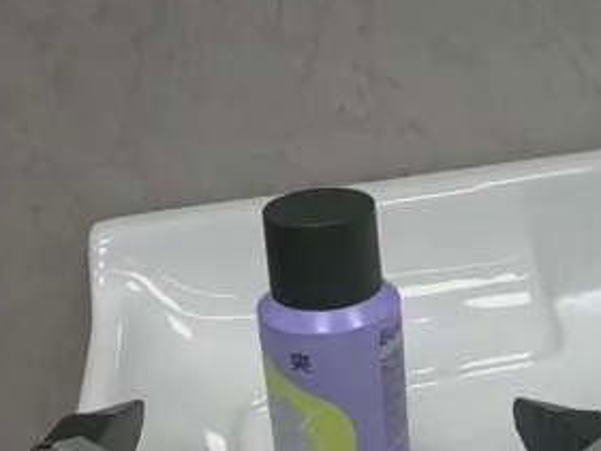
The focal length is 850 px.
pixel 219,300 depth (from camera) ... 38.8 centimetres.
range to pixel 155,22 ... 38.6 centimetres.
closest between the black cap at 324,251 and pixel 315,39 ... The black cap at 324,251.
pixel 210,1 camera range ... 38.6 centimetres.
measured distance pixel 341,1 to the black cap at 324,251 ... 19.6 centimetres.
depth to pixel 172,16 ... 38.6 centimetres.
